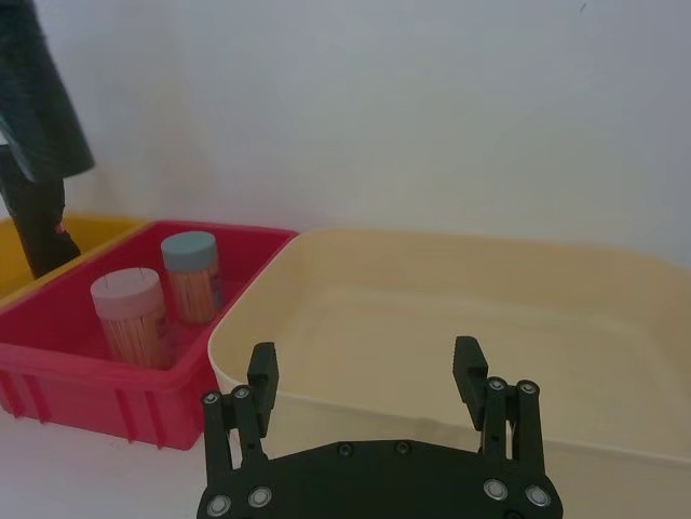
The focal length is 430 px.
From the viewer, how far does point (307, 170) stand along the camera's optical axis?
1.494 feet

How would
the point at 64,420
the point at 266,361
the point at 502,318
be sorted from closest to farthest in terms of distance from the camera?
the point at 266,361 < the point at 64,420 < the point at 502,318

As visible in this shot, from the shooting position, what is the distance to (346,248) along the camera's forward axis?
0.463 metres

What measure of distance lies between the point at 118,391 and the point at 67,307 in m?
0.153

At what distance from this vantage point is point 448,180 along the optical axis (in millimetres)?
427

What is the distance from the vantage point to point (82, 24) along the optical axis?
17.47 inches

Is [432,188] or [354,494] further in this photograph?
[432,188]

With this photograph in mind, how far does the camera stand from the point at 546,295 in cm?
43.5

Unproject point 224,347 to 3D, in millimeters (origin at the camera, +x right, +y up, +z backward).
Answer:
(-84, -61, -292)

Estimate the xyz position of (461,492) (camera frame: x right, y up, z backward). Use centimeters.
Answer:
(2.7, -5.5, -9.9)

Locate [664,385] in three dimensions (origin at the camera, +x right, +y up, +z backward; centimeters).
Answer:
(26.4, -10.5, -35.0)

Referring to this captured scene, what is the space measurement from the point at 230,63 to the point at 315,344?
11.50 inches

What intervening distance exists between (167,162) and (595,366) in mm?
485

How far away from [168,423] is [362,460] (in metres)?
0.217

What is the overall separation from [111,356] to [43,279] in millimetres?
89

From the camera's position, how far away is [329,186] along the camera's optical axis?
1.500ft

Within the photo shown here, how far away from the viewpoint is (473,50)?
0.376 metres

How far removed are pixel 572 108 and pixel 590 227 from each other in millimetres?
117

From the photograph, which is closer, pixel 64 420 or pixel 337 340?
pixel 64 420

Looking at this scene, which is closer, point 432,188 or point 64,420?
point 64,420

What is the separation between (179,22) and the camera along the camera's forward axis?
1.382ft

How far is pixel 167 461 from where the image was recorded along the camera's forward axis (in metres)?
0.289

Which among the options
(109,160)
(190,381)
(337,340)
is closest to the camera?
(190,381)
